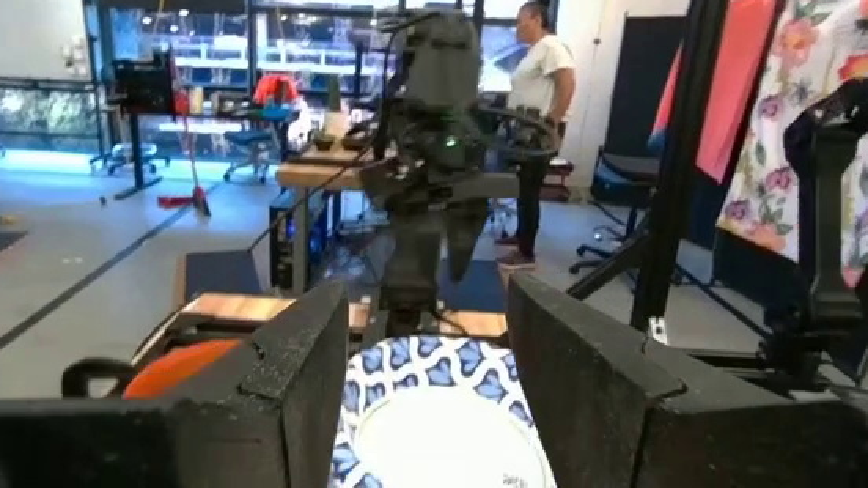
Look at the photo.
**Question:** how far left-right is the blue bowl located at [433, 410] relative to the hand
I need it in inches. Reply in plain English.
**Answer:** It comes to 1.2 inches right.

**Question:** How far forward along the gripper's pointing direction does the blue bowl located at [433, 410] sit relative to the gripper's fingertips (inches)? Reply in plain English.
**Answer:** Estimated 9.3 inches.

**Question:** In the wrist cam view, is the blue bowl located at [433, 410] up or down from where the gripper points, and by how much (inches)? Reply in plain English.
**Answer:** 9.4 inches down.

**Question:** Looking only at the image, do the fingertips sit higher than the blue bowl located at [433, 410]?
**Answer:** Yes.

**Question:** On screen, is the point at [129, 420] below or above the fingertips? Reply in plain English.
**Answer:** The point at [129, 420] appears below the fingertips in the image.

